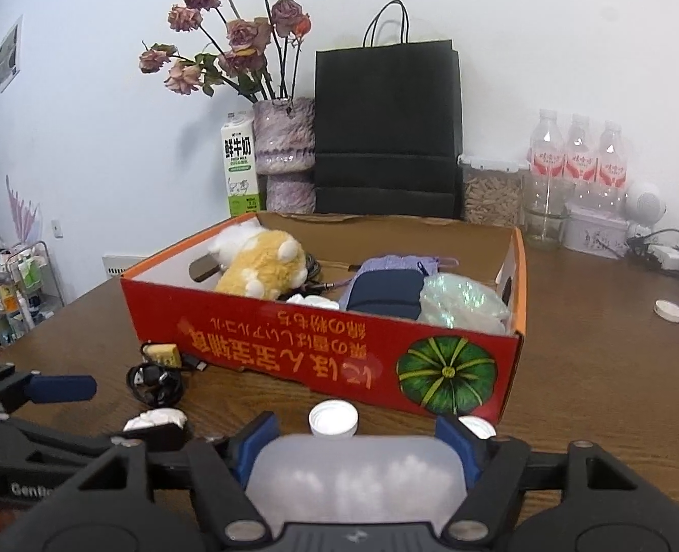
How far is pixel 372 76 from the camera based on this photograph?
0.585m

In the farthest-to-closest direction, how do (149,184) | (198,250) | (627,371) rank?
(149,184) > (198,250) > (627,371)

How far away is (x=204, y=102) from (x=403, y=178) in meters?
0.575

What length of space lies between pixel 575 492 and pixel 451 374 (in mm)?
150

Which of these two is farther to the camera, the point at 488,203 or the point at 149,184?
the point at 149,184

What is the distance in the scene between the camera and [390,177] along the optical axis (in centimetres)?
63.1

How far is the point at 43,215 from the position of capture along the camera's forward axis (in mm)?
1381

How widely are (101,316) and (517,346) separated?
45.5 cm

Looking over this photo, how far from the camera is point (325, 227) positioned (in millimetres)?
463

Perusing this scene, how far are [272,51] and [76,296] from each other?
57.79 inches

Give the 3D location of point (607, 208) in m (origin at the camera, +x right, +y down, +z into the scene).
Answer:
(0.457, -0.134, 0.531)

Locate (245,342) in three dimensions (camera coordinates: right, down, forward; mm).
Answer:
(-67, 46, 263)

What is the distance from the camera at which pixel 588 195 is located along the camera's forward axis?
539 mm

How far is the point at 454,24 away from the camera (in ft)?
1.893

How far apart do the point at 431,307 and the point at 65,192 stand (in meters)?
1.601

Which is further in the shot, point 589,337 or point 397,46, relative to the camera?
point 397,46

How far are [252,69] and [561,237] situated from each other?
59.1 centimetres

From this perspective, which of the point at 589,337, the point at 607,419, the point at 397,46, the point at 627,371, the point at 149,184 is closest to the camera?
the point at 607,419

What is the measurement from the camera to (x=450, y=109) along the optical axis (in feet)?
1.788

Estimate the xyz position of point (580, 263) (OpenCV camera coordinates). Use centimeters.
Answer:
(34.7, -2.9, 47.1)

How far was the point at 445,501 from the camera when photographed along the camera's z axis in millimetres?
82

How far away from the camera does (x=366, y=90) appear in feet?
1.962
